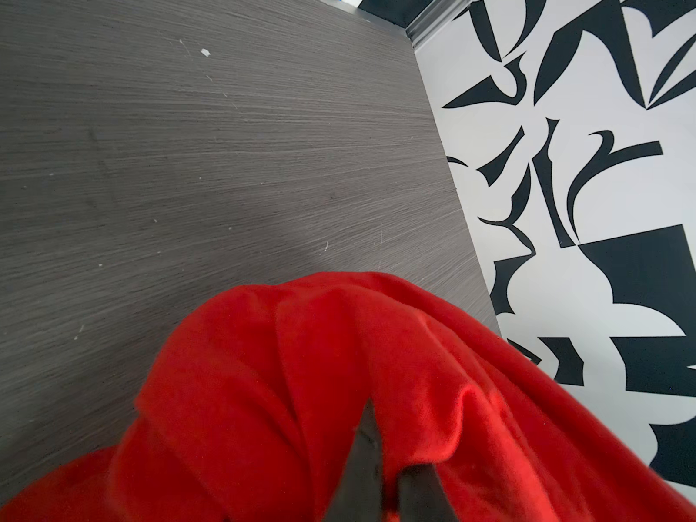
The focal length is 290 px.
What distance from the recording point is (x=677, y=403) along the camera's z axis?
442 mm

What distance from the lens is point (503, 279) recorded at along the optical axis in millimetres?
599

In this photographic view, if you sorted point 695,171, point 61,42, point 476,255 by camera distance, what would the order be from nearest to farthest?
point 61,42
point 695,171
point 476,255

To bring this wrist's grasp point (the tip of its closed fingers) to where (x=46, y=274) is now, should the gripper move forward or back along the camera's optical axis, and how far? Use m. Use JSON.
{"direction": "forward", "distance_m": 0.121}

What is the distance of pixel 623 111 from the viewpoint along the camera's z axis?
395 mm

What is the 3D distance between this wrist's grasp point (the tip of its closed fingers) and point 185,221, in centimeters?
24.3

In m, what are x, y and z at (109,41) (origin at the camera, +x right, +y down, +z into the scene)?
(-0.192, -0.168, 0.260)

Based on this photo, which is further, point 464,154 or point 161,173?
point 464,154

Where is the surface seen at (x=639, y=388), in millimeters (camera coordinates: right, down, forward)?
(534, 220, 477)

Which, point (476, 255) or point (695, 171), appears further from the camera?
point (476, 255)

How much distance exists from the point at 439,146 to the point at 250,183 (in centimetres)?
39.8

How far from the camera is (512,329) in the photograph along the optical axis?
2.024 feet

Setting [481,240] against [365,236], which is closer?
[365,236]

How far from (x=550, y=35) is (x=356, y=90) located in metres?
0.337

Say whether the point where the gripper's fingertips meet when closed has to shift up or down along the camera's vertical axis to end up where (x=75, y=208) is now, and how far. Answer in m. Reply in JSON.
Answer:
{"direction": "up", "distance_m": 0.083}

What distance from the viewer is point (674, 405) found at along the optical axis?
44.7 cm

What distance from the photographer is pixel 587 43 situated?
0.404m

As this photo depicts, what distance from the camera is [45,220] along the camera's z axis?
0.220 m

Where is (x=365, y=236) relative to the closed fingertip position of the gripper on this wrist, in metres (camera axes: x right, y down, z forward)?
(0.015, -0.080, 0.299)

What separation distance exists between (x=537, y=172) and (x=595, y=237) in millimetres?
148

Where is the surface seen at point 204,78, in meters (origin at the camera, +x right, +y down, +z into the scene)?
(-0.138, -0.168, 0.301)

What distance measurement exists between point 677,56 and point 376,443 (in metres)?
0.606

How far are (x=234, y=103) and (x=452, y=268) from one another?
399 mm

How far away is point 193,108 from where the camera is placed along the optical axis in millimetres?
290

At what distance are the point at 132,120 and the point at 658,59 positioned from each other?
644mm

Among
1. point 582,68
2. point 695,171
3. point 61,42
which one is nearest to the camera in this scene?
point 61,42

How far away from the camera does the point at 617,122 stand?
0.402m
